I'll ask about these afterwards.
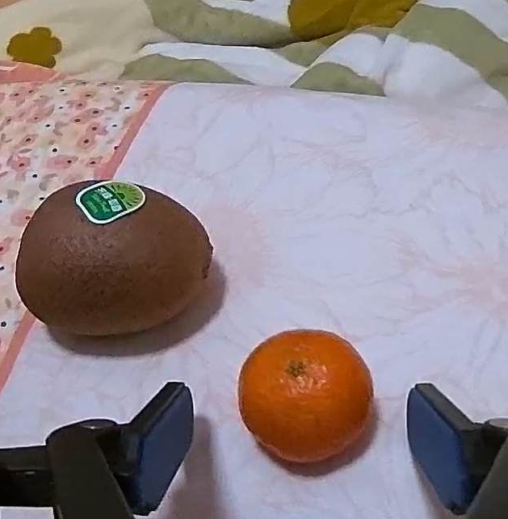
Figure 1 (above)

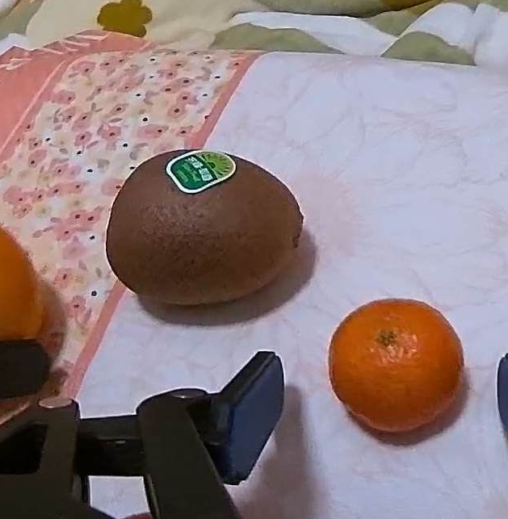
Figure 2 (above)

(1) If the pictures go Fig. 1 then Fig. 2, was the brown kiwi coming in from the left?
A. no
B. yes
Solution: B
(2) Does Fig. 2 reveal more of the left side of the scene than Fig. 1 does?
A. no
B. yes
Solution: B
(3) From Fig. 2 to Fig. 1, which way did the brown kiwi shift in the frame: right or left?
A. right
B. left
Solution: B
